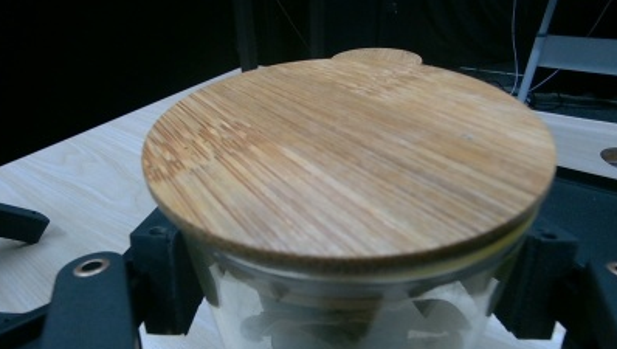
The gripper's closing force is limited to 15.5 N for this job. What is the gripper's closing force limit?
The closing force limit is 15.5 N.

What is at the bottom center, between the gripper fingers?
It is a clear container with something pale inside.

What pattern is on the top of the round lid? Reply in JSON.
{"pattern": "wood grain streaks"}

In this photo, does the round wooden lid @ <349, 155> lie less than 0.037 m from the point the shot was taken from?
no

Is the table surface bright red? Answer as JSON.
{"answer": "no"}

